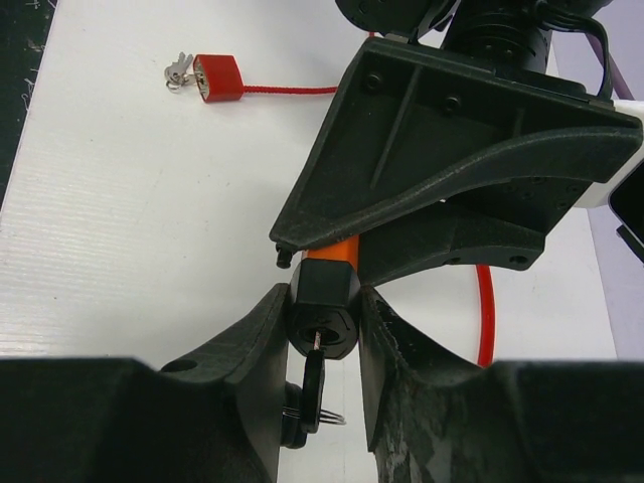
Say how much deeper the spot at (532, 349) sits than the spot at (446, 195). roughly 320 mm
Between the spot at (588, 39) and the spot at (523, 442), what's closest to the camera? the spot at (523, 442)
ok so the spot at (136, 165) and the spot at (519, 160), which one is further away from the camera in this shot the spot at (136, 165)
